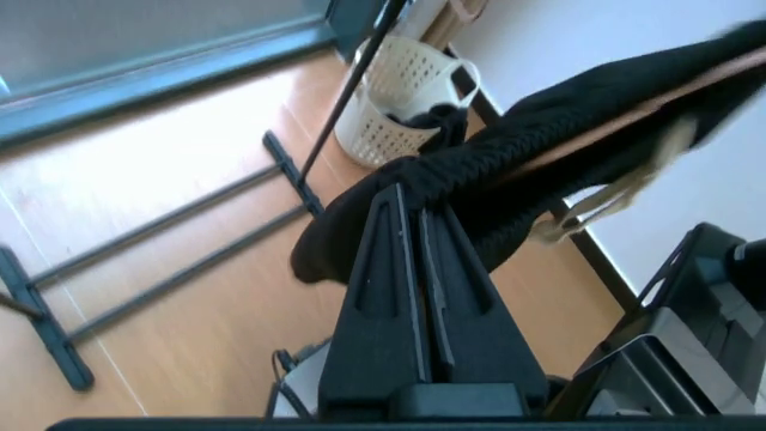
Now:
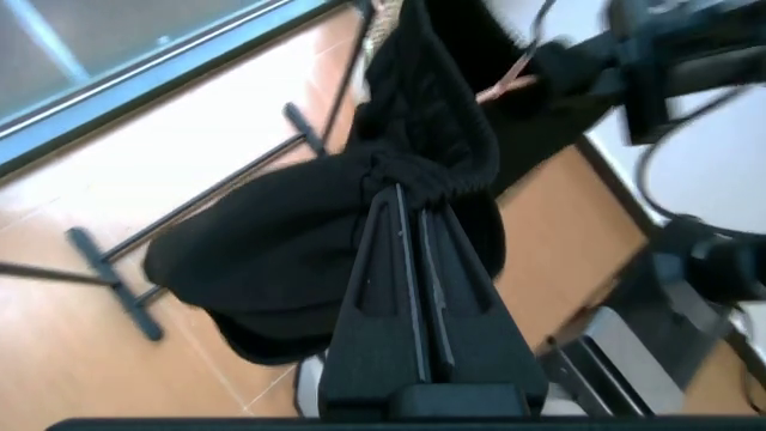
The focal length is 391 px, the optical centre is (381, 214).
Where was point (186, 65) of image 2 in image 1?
[162, 82]
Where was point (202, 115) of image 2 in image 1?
[173, 135]
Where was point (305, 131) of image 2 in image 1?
[284, 161]
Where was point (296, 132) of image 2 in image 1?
[273, 161]
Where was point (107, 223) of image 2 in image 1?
[43, 242]
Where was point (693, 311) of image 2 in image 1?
[742, 315]
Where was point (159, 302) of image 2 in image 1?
[94, 340]
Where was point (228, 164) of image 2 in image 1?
[196, 188]
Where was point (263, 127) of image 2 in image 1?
[239, 154]
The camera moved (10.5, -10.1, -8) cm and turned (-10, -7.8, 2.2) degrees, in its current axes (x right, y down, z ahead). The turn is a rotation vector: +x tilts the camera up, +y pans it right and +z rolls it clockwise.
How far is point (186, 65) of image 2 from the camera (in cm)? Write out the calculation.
In image 1: (162, 82)
Lens distortion: small
Corrected for the turn = (162, 82) rotated by (10, 7.8, -2.2) degrees = (208, 20)
Shift in y = 20 − 65 = -45 px
Pixels from centre = 20 − 214 = -194 px
Depth = (focal length × move down − pixels from centre × move ahead) / shift = (391 × (-10.1) − (-194) × (-8)) / (-45) = (-3949.1 − 1552) / (-45) = -5501.1 / (-45) = 122.2 cm
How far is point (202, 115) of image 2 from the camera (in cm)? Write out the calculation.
In image 1: (173, 135)
Lens distortion: small
Corrected for the turn = (173, 135) rotated by (10, 7.8, -2.2) degrees = (225, 75)
Shift in y = 75 − 115 = -40 px
Pixels from centre = 75 − 214 = -139 px
Depth = (focal length × move down − pixels from centre × move ahead) / shift = (391 × (-10.1) − (-139) × (-8)) / (-40) = (-3949.1 − 1112) / (-40) = -5061.1 / (-40) = 126.5 cm
